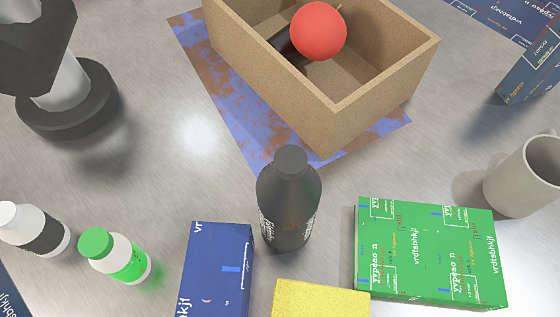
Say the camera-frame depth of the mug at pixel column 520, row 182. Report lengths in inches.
17.4
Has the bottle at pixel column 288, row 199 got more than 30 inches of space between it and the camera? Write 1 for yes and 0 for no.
0
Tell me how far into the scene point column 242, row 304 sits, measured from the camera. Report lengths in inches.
14.4
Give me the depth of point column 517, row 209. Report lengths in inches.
18.8
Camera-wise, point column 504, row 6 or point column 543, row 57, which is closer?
point column 543, row 57
